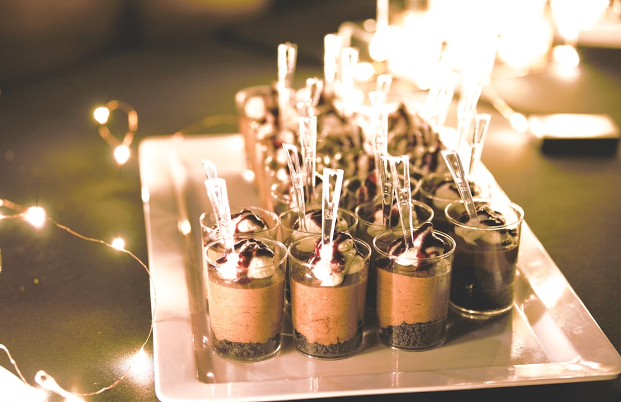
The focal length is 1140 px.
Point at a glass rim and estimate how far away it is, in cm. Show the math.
Position in the image: (489, 201)
Edges: (444, 213), (523, 213)
Span in pixels = 523 - 444 = 79 px
Physical span ≈ 5.1 cm
Depth = focal length × physical span / span in pixels = 1140 × 5.1 / 79 = 73.6 cm
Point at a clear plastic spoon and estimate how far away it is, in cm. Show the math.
Position in the image: (330, 210)
Edges: (325, 260), (333, 169)
Span in pixels = √((333 - 325)² + (260 - 169)²) = 91 px
Physical span ≈ 5.2 cm
Depth = focal length × physical span / span in pixels = 1140 × 5.2 / 91 = 65.1 cm
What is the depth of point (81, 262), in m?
0.791
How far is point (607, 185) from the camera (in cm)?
94.4
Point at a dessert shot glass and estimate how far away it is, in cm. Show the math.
Position in the image: (246, 298)
Edges: (244, 361), (247, 236)
Span in pixels = √((247 - 244)² + (361 - 236)²) = 125 px
Physical span ≈ 7.3 cm
Depth = focal length × physical span / span in pixels = 1140 × 7.3 / 125 = 66.6 cm
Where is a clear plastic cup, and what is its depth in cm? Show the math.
Position in the image: (484, 259)
Edges: (479, 316), (489, 200)
Span in pixels = √((489 - 479)² + (316 - 200)²) = 116 px
Physical span ≈ 7.3 cm
Depth = focal length × physical span / span in pixels = 1140 × 7.3 / 116 = 71.7 cm
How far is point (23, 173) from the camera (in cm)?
95.9
